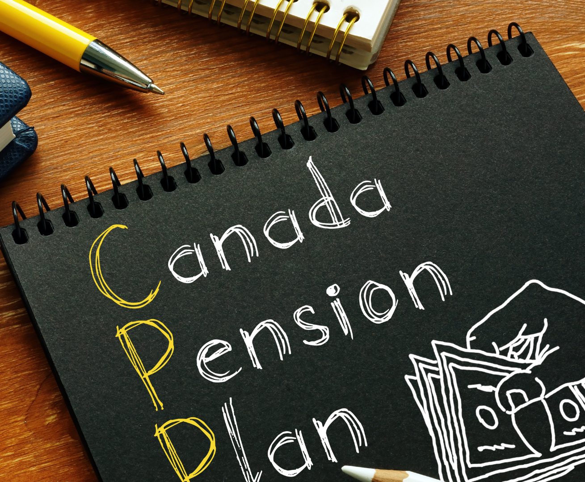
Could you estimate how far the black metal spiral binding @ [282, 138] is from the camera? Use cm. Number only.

22.4

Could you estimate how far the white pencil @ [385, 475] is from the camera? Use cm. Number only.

20.1

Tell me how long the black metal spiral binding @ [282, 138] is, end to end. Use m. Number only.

0.154

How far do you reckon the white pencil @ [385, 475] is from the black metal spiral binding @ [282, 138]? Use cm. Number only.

9.5

